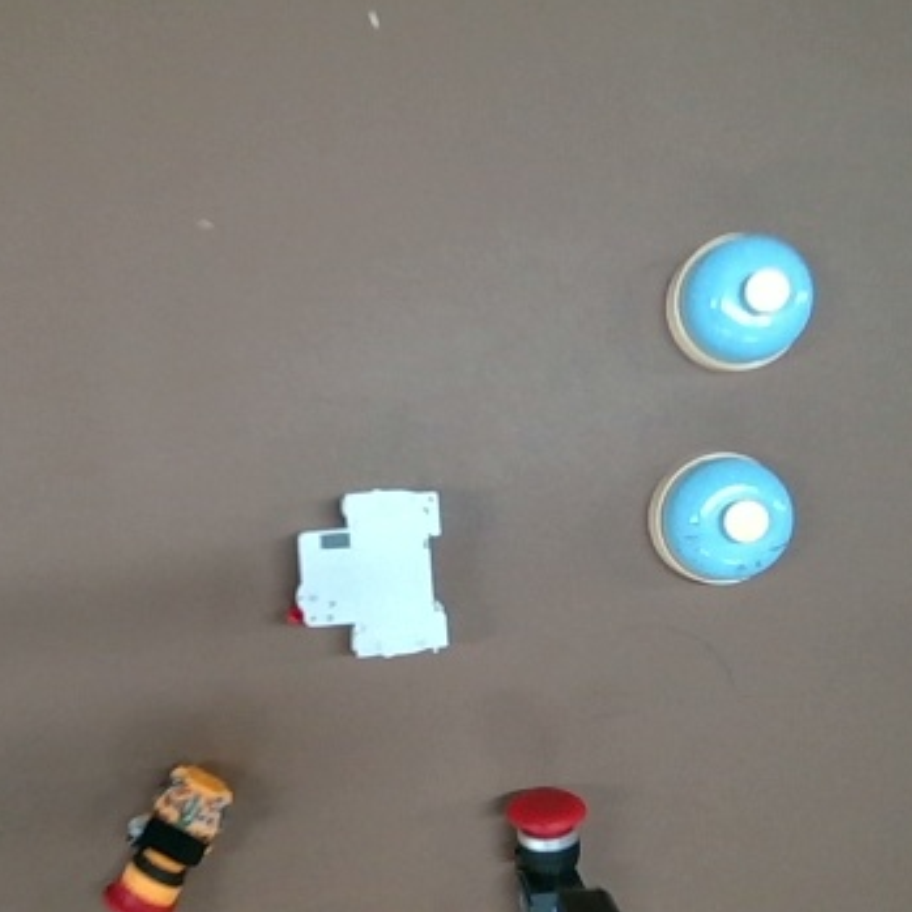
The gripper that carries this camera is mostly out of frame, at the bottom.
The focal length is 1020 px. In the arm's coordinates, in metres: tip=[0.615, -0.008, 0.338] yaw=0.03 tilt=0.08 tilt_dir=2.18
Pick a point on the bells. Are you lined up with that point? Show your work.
Bells: at (725, 521)
Spot straight below the gripper: (326, 626)
Error right in the image ≈ 0.185 m
Error up in the image ≈ 0.051 m
Image right, in the arm's axes = (cos(yaw), sin(yaw)) = (cos(0.03), sin(0.03)) = (1.000, 0.030)
Image up, in the arm's axes = (-sin(yaw), cos(yaw)) = (-0.030, 1.000)
Move = error right × image right + error up × image up = 0.185 × (1.000, 0.030) + 0.051 × (-0.030, 1.000) = (0.183, 0.057) m
Goal = tip + move = (0.615, -0.008) + (0.183, 0.057) = (0.798, 0.049) m
Distance to move = √(0.183² + 0.057²) = 0.192 m
Lined up (within 0.02 m)? 0.192 ≥ 0.02, so no
